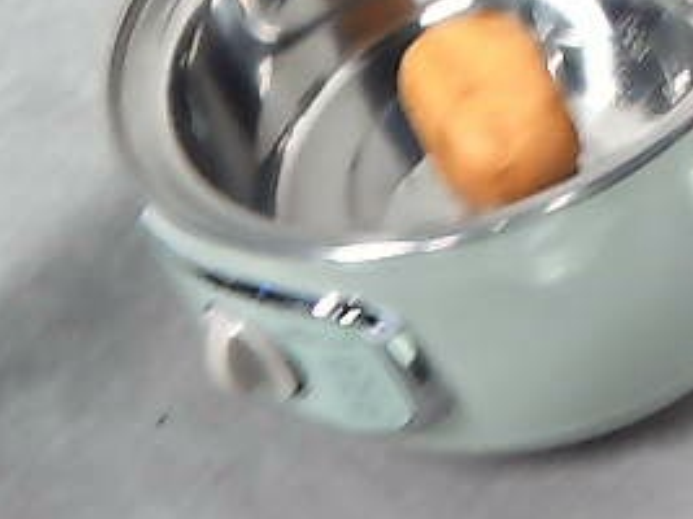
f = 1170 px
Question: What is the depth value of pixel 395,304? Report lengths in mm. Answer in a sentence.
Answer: In this image, the depth of pixel 395,304 is roughly 333 mm.

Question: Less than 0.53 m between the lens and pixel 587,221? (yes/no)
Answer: Yes

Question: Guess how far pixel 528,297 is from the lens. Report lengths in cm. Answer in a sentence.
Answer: The distance from the camera to pixel 528,297 is 32.6 cm.

